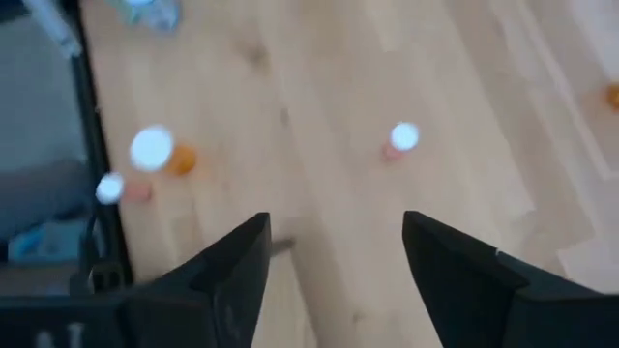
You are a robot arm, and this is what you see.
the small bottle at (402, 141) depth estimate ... 31 cm
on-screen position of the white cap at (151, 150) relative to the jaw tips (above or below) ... above
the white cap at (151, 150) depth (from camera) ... 33 cm
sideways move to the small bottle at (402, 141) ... right: 8 cm
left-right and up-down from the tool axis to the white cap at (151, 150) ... left: 18 cm and down: 4 cm
